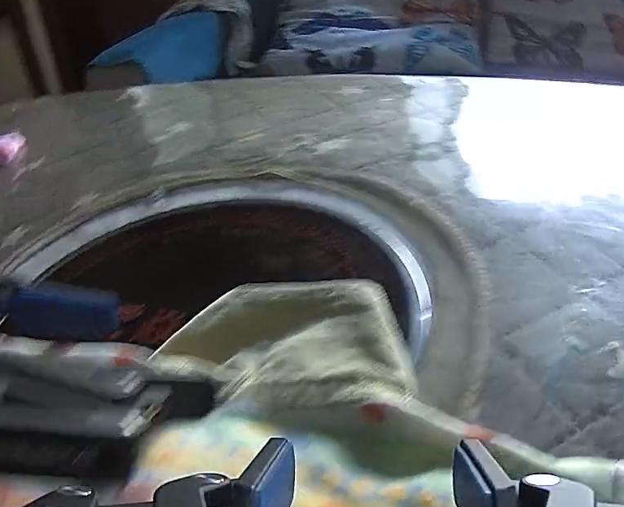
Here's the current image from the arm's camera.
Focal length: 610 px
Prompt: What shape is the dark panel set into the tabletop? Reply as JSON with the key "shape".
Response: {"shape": "round"}

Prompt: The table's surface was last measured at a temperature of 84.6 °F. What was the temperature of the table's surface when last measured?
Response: The table's surface was last measured at 84.6 °F.

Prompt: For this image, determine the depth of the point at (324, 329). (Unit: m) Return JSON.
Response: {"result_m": 0.236}

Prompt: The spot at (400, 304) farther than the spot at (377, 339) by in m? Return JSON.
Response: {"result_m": 0.046}

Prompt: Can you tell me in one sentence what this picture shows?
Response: A gripper's view of a grey patterned table with a dark round panel edged in silver, some crumpled cloth and dark items on top, and colourful fabrics in the background.

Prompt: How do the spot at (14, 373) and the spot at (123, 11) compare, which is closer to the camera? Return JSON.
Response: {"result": "spot at (14, 373)"}

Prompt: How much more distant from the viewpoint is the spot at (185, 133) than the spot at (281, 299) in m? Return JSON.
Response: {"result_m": 0.230}

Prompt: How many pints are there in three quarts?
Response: Six pints

